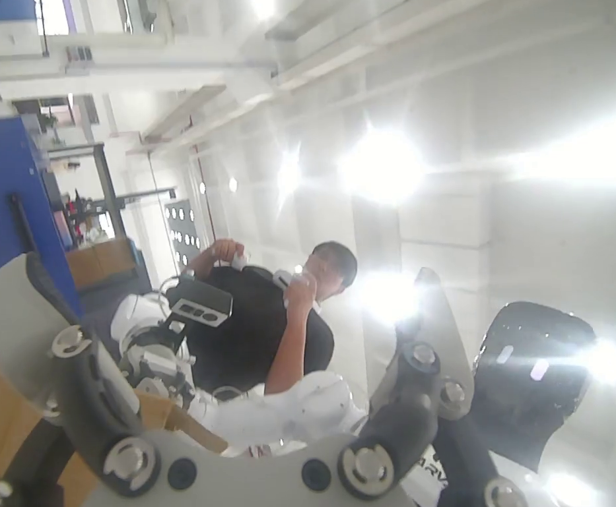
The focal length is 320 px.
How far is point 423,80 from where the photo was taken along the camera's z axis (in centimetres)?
457.5

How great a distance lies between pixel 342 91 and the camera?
5383 mm

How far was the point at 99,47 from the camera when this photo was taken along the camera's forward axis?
4.50 m

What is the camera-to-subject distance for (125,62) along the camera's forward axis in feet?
15.62

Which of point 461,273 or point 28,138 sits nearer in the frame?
point 28,138

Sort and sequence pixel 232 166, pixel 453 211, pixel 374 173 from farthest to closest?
pixel 232 166
pixel 374 173
pixel 453 211

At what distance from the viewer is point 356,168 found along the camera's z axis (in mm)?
5461

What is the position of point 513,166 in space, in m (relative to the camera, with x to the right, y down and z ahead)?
(2.453, -1.042, 4.134)

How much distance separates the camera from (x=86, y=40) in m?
4.34

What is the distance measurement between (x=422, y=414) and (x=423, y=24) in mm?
5367

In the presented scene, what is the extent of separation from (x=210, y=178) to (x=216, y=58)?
106.95 inches

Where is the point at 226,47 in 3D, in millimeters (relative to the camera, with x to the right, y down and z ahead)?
(-1431, -3713, 5466)

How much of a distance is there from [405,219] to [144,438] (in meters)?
5.34

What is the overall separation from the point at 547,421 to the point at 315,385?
36.9 centimetres

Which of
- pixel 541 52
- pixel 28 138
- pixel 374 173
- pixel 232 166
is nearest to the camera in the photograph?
pixel 28 138

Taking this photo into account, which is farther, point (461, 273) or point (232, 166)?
point (232, 166)

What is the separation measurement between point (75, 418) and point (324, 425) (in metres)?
0.60

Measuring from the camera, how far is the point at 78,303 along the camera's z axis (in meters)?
0.57

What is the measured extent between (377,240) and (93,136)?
6.15 metres

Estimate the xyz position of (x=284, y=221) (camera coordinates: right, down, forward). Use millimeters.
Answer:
(-478, -639, 6415)

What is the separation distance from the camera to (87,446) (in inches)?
2.18

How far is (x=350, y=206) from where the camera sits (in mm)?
5565

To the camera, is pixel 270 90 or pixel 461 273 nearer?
pixel 461 273
